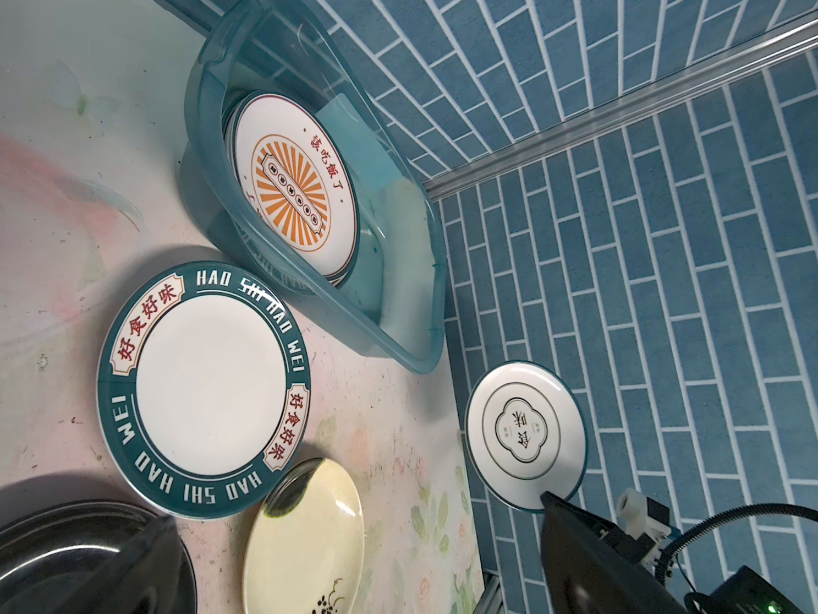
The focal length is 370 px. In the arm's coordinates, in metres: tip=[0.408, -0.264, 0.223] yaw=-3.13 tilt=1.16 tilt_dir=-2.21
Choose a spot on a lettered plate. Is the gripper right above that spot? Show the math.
Lettered plate: at (202, 367)
Where the gripper would land: (50, 495)
Error right in the picture ≈ 0.081 m
Error up in the picture ≈ 0.081 m
Picture right, in the arm's axes = (cos(yaw), sin(yaw)) = (cos(-3.13), sin(-3.13)) = (-1.000, -0.012)
Picture up, in the arm's axes = (-sin(yaw), cos(yaw)) = (0.012, -1.000)
Move = error right × picture right + error up × picture up = 0.081 × (-1.000, -0.012) + 0.081 × (0.012, -1.000) = (-0.080, -0.082) m
New position = tip + move = (0.408, -0.264) + (-0.080, -0.082) = (0.328, -0.346) m
Length of the move = √((-0.080)² + (-0.082)²) = 0.115 m
Lined up (within 0.02 m)? 0.115 ≥ 0.02, so no
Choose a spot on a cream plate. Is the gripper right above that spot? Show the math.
Cream plate: at (308, 530)
Where the gripper would land: (50, 495)
Error right in the picture ≈ 0.211 m
Error up in the picture ≈ -0.042 m
Picture right, in the arm's axes = (cos(yaw), sin(yaw)) = (cos(-3.13), sin(-3.13)) = (-1.000, -0.012)
Picture up, in the arm's axes = (-sin(yaw), cos(yaw)) = (0.012, -1.000)
Move = error right × picture right + error up × picture up = 0.211 × (-1.000, -0.012) + (-0.042) × (0.012, -1.000) = (-0.212, 0.039) m
New position = tip + move = (0.408, -0.264) + (-0.212, 0.039) = (0.196, -0.225) m
Length of the move = √((-0.212)² + 0.039²) = 0.216 m
Lined up (within 0.02 m)? 0.216 ≥ 0.02, so no
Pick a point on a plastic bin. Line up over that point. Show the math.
Plastic bin: at (268, 48)
Where the gripper would land: (50, 495)
Error right in the picture ≈ 0.086 m
Error up in the picture ≈ 0.393 m
Picture right, in the arm's axes = (cos(yaw), sin(yaw)) = (cos(-3.13), sin(-3.13)) = (-1.000, -0.012)
Picture up, in the arm's axes = (-sin(yaw), cos(yaw)) = (0.012, -1.000)
Move = error right × picture right + error up × picture up = 0.086 × (-1.000, -0.012) + 0.393 × (0.012, -1.000) = (-0.081, -0.394) m
New position = tip + move = (0.408, -0.264) + (-0.081, -0.394) = (0.327, -0.658) m
Length of the move = √((-0.081)² + (-0.394)²) = 0.402 m
Lined up before the move (within 0.02 m)? 0.402 ≥ 0.02, so no
